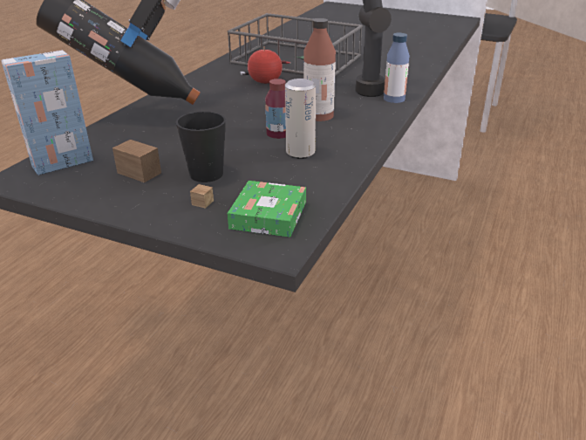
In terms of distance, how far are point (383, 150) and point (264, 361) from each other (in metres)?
0.70

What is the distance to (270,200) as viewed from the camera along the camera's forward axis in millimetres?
846

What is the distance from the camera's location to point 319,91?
1.14m

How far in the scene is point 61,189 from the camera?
0.94m

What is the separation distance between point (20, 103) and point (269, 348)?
88.0cm

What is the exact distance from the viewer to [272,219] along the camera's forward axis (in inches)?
31.68

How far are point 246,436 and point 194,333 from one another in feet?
1.22

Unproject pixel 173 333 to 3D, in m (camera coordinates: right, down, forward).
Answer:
(-0.326, 0.311, 1.569)

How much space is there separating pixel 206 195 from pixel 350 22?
1.22 meters

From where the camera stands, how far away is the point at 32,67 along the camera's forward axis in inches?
35.33

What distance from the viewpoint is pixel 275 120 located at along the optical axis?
1079mm

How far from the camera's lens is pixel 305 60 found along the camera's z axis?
1119mm

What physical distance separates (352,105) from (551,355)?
86.2 cm

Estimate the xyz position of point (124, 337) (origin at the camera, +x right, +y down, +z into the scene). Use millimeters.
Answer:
(-458, 319, 1558)

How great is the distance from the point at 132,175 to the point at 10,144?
1923 mm

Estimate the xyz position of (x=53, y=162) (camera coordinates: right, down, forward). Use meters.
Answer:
(-0.407, -0.097, 0.983)

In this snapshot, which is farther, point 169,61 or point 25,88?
point 169,61

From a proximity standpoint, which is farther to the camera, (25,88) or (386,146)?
(386,146)

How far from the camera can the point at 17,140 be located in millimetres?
2620

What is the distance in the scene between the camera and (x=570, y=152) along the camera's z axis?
2499 millimetres
